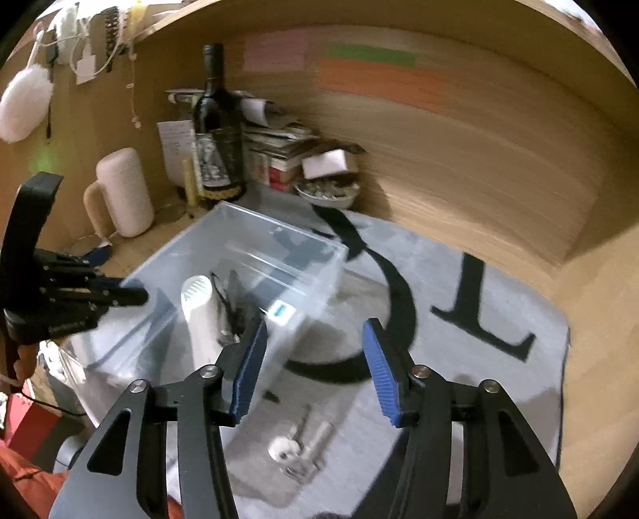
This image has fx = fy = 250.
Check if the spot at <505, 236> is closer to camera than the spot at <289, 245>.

nope

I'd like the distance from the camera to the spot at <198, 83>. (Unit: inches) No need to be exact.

15 inches

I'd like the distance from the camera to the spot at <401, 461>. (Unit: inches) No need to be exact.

6 inches

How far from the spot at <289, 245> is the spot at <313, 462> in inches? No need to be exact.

9 inches

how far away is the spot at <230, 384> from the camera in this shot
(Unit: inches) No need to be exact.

3 inches

